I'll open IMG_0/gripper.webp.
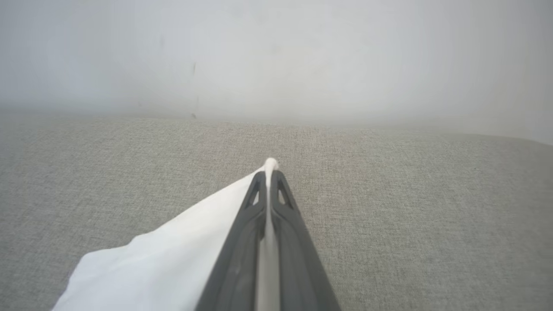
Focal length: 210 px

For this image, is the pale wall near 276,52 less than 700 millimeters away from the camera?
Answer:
Yes
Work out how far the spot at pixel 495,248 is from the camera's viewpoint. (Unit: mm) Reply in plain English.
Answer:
About 129 millimeters.
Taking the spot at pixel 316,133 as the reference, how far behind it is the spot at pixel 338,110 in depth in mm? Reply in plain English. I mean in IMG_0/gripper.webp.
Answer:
Roughly 143 millimeters.
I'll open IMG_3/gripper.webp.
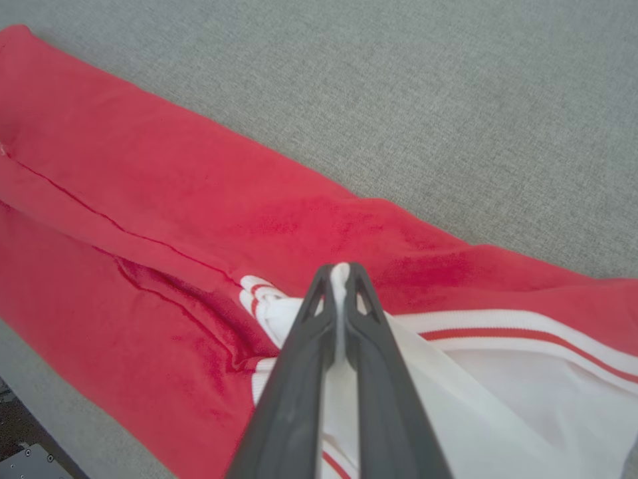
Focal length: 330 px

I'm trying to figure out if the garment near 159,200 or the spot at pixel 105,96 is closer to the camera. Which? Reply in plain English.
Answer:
The garment near 159,200 is closer.
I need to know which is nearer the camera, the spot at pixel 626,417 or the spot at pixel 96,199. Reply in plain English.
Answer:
The closer one is the spot at pixel 626,417.
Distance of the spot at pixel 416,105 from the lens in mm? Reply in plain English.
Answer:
Around 189 millimeters.
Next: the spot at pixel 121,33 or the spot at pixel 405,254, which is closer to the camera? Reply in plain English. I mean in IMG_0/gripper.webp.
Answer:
The spot at pixel 405,254, it seems.
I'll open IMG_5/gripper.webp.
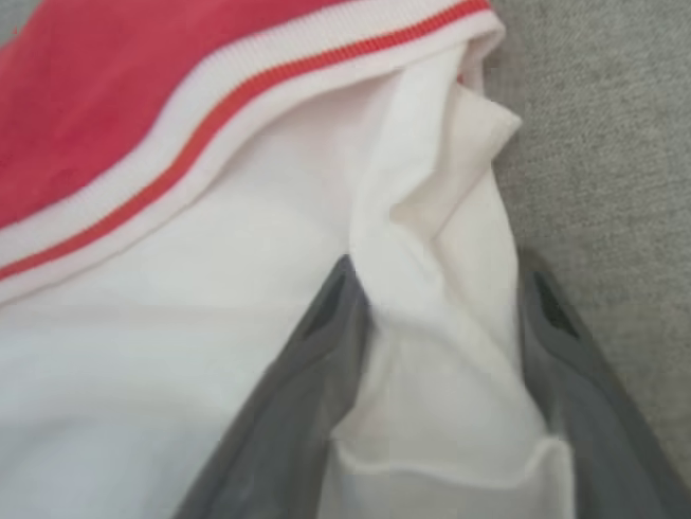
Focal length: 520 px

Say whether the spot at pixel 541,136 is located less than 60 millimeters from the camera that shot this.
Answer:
No
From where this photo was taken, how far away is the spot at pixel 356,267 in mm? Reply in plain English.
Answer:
Around 95 millimeters.
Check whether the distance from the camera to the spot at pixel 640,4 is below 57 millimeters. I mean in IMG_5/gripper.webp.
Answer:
No
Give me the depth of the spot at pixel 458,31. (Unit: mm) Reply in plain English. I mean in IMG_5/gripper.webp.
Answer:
The spot at pixel 458,31 sits about 96 millimeters away.
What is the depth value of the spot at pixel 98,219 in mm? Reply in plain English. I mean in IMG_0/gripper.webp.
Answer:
About 145 millimeters from the camera.
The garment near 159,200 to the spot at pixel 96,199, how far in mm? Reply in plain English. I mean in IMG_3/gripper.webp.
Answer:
37 millimeters
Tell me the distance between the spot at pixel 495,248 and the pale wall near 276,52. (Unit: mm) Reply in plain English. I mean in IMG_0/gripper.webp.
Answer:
About 307 millimeters.
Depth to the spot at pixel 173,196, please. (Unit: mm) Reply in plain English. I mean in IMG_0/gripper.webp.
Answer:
I'd say 158 millimeters.
